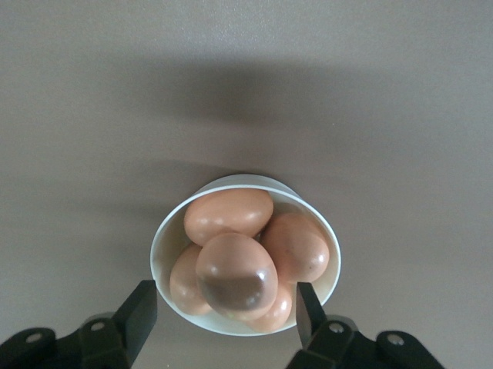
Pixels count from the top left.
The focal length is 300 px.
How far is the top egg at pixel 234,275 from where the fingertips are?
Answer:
0.019 metres
